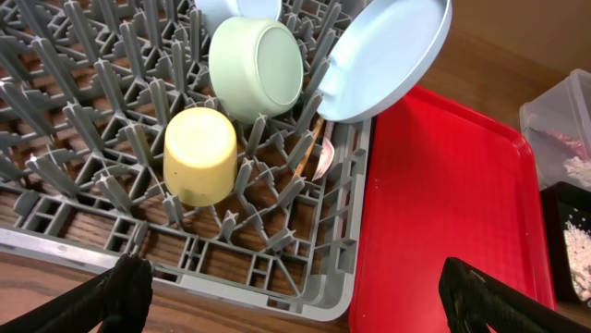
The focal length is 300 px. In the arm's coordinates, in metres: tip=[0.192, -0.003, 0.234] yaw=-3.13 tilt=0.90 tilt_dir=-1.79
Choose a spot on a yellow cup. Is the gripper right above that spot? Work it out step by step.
Yellow cup: pixel (199, 138)
Where the gripper would land: (241, 287)
Gap right in the picture ≈ -0.044 m
Gap up in the picture ≈ 0.112 m
Picture right, in the arm's axes = (cos(yaw), sin(yaw)) = (cos(-3.13), sin(-3.13)) = (-1.000, -0.012)
Picture up, in the arm's axes = (-sin(yaw), cos(yaw)) = (0.012, -1.000)
Move = gap right × picture right + gap up × picture up = -0.044 × (-1.000, -0.012) + 0.112 × (0.012, -1.000) = (0.045, -0.111) m
Goal = tip + move = (0.192, -0.003) + (0.045, -0.111) = (0.237, -0.114) m
Distance to move = √(0.045² + (-0.111)²) = 0.120 m
Lined up (within 0.02 m)? 0.120 ≥ 0.02, so no
